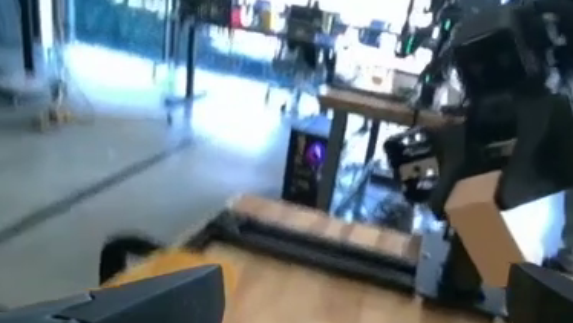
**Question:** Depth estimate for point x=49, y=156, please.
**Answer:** 313.8 cm or so.

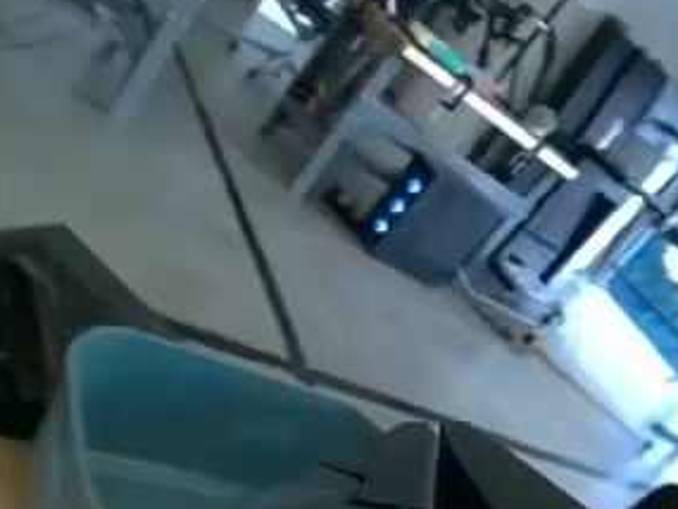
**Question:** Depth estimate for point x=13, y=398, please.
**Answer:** 28.6 cm or so.

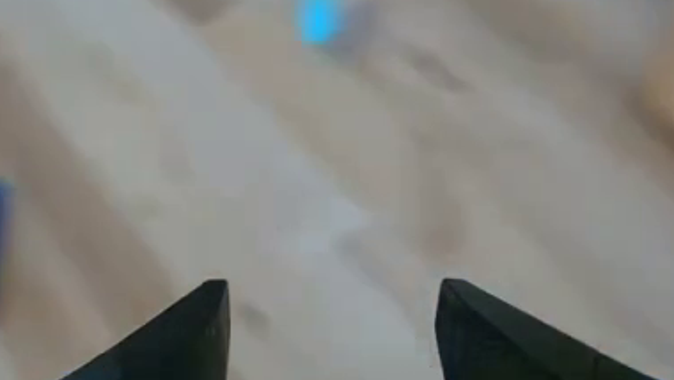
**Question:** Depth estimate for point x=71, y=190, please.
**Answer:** 29.1 cm or so.

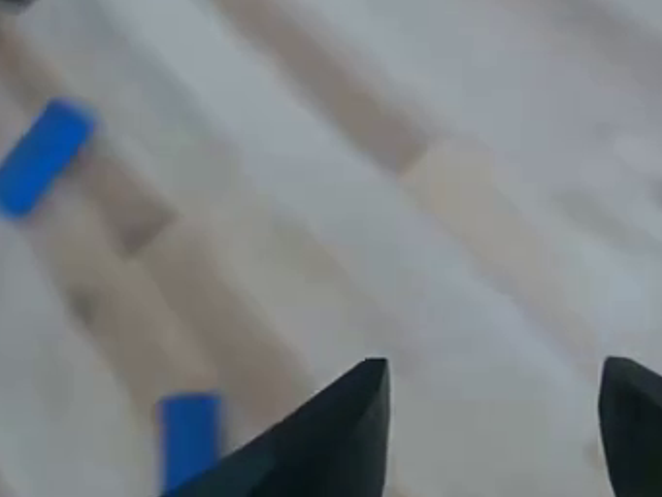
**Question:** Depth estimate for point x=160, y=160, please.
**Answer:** 38.1 cm or so.

